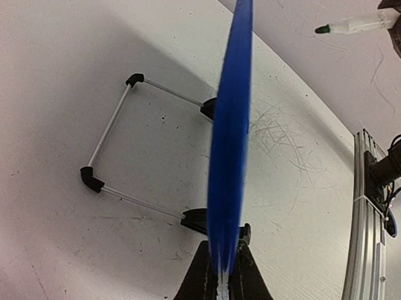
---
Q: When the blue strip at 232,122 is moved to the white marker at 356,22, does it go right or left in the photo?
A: Right
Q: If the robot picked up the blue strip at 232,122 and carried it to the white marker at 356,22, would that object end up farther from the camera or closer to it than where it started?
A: Farther
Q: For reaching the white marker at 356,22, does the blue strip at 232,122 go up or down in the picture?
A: Up
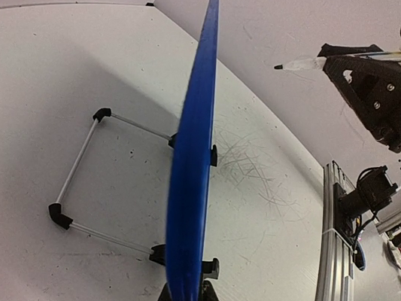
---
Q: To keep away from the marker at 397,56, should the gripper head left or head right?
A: Left
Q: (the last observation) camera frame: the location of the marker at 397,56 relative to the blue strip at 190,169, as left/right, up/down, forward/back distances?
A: Right: 185 millimeters, up: 93 millimeters, forward: 110 millimeters
